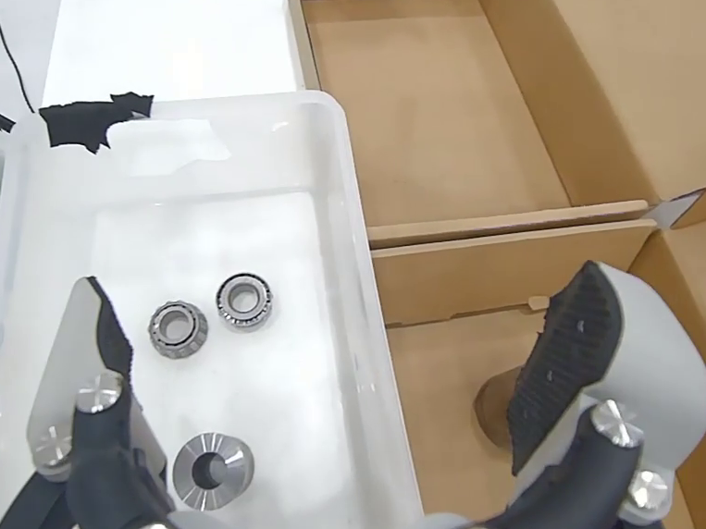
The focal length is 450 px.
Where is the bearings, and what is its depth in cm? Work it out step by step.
Pixel: (176, 331)
Endpoints: (154, 346), (202, 312)
Size in pixels = √((202 − 154)² + (346 − 312)²) = 59 px
True size ≈ 3.7 cm
Depth = focal length × true size / size in pixels = 450 × 3.7 / 59 = 28.2 cm
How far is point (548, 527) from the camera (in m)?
0.065
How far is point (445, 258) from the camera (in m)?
0.271
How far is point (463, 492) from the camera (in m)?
0.274
